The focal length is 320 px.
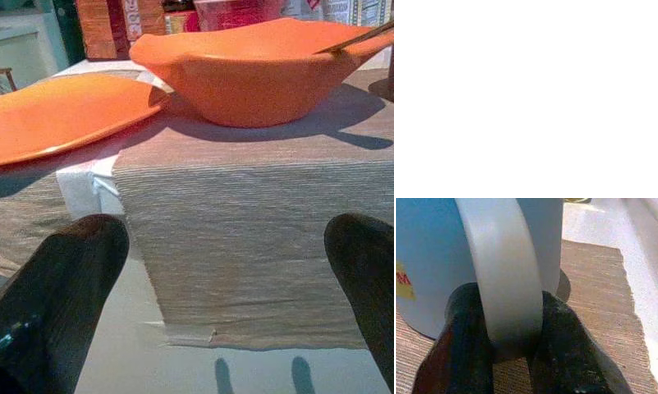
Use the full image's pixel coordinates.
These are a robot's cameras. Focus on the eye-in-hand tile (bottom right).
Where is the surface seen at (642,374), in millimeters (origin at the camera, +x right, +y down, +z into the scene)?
(43, 30, 131)

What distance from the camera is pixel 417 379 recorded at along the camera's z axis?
6.7cm

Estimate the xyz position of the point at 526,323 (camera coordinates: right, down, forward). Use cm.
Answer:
(0.0, 0.6, 7.1)

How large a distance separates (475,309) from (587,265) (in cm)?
14.2

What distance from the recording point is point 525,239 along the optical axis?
6.7 centimetres

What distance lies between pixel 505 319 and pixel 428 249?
41 mm

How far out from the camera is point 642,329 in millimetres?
157

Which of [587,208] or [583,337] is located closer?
[583,337]

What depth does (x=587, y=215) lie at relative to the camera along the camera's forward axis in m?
0.328

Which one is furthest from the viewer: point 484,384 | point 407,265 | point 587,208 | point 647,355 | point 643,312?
point 587,208

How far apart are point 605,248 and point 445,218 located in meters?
0.173

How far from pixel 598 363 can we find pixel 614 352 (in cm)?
7.6

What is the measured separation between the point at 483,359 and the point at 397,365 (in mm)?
61

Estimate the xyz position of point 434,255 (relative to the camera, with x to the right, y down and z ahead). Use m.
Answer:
(-0.028, -0.012, 0.096)

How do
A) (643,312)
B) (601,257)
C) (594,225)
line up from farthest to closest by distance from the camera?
(594,225) → (601,257) → (643,312)

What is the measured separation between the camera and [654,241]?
23.4cm

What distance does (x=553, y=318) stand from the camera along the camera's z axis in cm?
7.6

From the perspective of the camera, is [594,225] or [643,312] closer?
[643,312]

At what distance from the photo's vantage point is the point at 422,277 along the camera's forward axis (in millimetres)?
106

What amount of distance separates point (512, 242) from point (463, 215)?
0.042ft

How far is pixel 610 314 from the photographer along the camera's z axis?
6.45 inches

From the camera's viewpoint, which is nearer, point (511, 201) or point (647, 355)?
point (511, 201)

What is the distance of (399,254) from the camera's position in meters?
0.102
